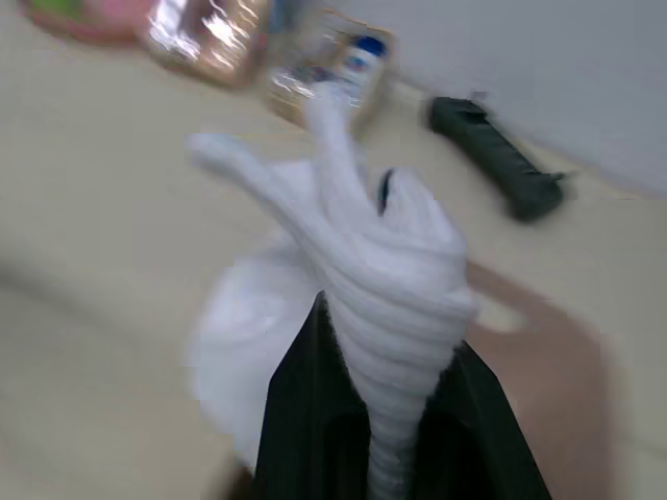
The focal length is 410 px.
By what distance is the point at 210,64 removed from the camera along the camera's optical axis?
0.497m

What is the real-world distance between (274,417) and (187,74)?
1.695 feet

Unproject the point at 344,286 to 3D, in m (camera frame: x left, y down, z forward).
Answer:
(-0.002, 0.006, 0.066)

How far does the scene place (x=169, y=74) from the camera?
0.476 m

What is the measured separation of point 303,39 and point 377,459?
1.797 ft

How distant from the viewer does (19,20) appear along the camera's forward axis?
1.471 ft

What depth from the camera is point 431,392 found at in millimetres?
60

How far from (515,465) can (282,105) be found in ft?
1.645

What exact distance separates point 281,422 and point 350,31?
0.550 metres

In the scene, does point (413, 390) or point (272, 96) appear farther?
point (272, 96)

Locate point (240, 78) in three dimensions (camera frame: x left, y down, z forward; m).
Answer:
(0.118, -0.216, 0.515)

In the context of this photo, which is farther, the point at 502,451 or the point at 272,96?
the point at 272,96

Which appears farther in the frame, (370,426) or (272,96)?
(272,96)

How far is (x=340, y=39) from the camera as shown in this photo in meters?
0.512

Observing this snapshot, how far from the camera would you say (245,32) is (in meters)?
0.498

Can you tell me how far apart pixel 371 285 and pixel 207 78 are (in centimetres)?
50.7

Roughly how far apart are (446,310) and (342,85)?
0.480 meters

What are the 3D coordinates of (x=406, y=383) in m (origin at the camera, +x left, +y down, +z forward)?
(-0.011, 0.020, 0.059)

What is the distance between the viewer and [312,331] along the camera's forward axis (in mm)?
64

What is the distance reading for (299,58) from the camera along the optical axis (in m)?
0.507

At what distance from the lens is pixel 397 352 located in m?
0.060
